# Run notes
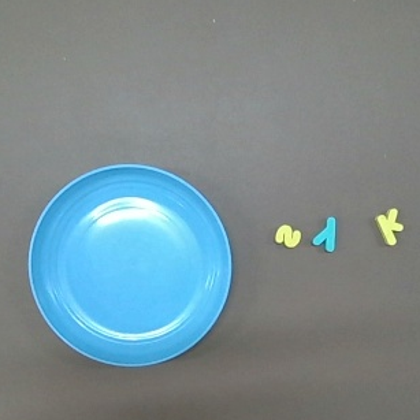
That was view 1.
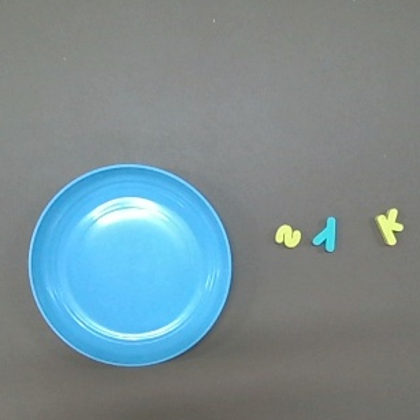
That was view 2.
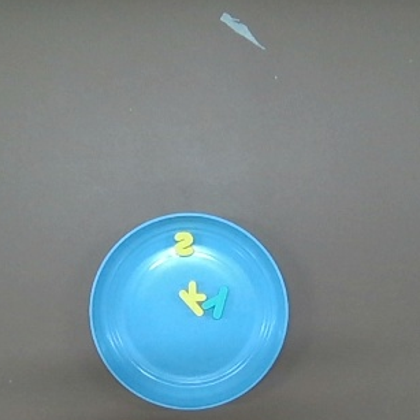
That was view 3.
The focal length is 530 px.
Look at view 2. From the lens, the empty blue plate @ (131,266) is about 53 centimetres away.
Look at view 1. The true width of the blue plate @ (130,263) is 20 centimetres.
